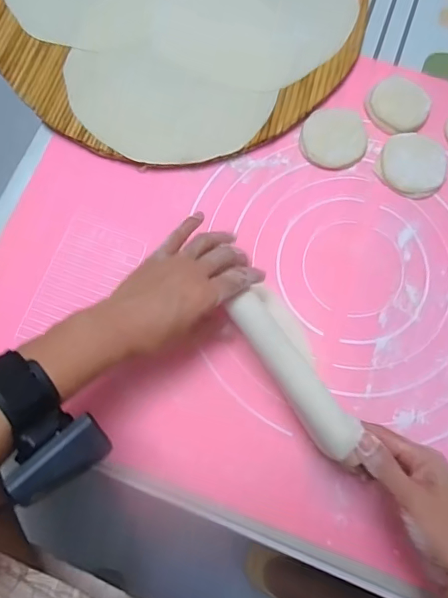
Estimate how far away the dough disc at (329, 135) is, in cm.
51.1
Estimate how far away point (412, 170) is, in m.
0.48
